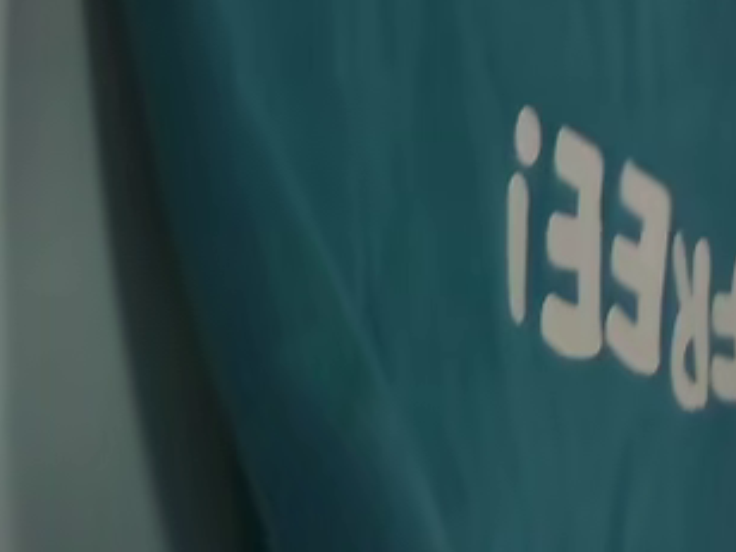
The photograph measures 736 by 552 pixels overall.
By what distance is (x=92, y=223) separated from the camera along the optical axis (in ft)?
0.71

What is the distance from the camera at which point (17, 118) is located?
8.01 inches

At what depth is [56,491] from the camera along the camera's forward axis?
0.20m

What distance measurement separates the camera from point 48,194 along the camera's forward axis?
0.680 ft

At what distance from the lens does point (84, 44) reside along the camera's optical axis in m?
0.22

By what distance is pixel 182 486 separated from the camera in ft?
0.75

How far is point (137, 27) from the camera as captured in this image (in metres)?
0.23

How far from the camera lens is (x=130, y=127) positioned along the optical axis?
225 millimetres

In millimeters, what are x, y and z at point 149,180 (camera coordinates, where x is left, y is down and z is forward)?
(34, -15, 228)

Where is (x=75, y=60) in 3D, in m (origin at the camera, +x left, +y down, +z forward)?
(0.043, -0.032, 0.215)

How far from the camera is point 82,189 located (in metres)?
0.21
